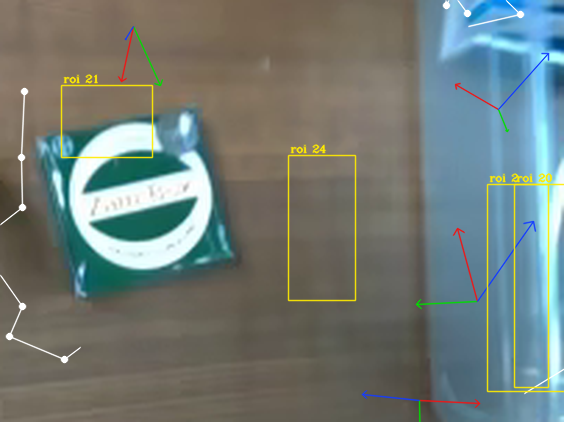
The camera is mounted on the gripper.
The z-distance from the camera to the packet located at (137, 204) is thirty-five centimetres.
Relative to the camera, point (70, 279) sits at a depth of thirty-six centimetres.
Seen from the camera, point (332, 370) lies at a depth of forty centimetres.
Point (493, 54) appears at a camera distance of thirty-eight centimetres.
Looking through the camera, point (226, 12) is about forty centimetres away.
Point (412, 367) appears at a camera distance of forty-one centimetres.
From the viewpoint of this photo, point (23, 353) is thirty-five centimetres away.
